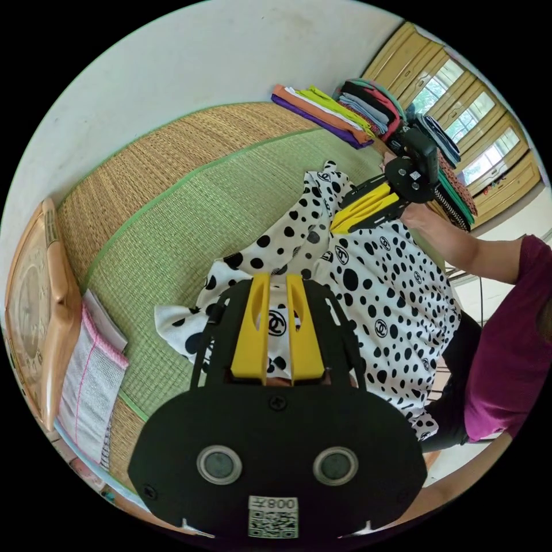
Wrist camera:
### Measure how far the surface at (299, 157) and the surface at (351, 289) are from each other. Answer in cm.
~35.6 centimetres.

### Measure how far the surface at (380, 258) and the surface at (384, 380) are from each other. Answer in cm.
~26.4 centimetres.

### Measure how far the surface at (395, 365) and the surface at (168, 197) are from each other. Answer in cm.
~55.7 centimetres.

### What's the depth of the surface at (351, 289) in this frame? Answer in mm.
~278 millimetres.

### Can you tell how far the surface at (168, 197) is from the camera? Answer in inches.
~8.8 inches.

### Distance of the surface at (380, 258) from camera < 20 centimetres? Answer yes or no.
No.

